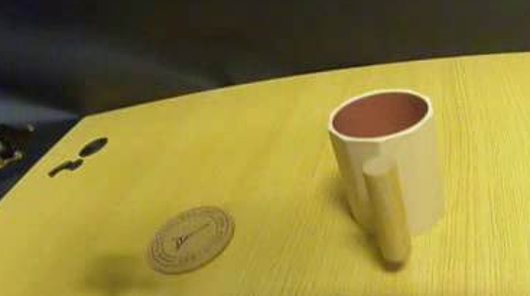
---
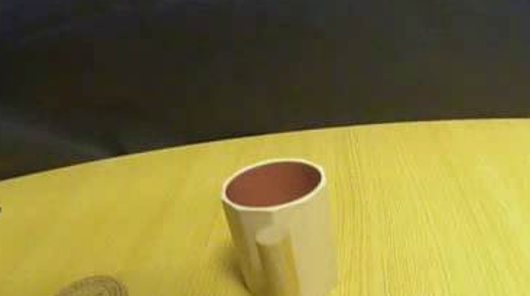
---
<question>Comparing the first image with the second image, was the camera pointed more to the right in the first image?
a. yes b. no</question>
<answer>b</answer>
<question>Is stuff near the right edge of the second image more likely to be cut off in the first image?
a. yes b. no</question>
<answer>a</answer>
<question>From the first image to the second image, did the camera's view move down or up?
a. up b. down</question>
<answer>a</answer>
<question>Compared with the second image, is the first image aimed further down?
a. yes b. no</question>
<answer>a</answer>
